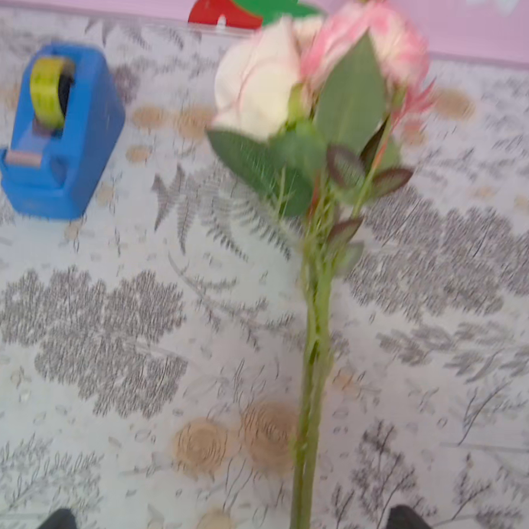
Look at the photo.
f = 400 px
Q: real length of the dispenser in millimeters? Roughly is fine.
A: Around 123 mm
